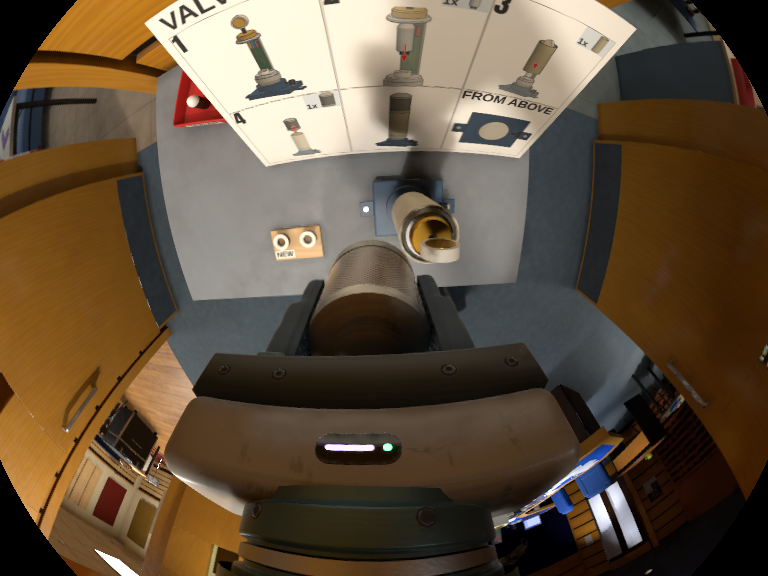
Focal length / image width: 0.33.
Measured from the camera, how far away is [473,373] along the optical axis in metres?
0.067

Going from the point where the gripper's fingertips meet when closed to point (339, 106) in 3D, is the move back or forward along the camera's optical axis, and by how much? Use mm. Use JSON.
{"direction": "forward", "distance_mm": 74}

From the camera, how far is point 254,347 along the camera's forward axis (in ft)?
5.130

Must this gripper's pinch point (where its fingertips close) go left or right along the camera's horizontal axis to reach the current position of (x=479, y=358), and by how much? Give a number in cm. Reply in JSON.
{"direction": "right", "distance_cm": 3.8}

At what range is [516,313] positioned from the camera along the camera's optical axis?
58.73 inches

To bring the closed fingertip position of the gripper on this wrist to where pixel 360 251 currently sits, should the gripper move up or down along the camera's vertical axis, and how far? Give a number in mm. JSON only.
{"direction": "up", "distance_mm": 23}

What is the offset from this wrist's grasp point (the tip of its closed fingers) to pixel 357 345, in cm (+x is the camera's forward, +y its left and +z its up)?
(-5.9, 0.3, -2.3)

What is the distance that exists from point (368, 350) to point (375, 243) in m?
0.074

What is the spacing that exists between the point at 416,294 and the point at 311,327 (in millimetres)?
52

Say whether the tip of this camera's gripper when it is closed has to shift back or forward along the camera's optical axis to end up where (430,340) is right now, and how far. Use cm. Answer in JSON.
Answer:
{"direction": "back", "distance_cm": 5.0}

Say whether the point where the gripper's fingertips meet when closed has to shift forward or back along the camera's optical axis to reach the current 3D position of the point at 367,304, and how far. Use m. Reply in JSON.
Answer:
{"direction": "back", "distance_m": 0.063}

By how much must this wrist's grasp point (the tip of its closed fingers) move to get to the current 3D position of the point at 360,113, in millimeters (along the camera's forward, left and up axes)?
(90, 20, 211)

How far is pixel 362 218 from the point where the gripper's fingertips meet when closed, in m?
0.264

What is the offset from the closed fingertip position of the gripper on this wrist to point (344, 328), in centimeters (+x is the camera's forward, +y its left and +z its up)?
(-6.3, 0.8, -1.5)

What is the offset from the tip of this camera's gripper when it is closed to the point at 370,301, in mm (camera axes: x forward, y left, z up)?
(-63, -3, -4)

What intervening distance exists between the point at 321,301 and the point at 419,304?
45mm

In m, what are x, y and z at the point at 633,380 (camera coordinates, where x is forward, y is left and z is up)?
(2.156, -3.520, -1.305)

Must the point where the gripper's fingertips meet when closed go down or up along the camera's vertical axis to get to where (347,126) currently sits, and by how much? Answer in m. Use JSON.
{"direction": "up", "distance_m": 0.209}

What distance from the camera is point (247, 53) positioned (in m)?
0.133

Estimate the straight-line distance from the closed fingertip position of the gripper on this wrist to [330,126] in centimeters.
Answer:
24.3
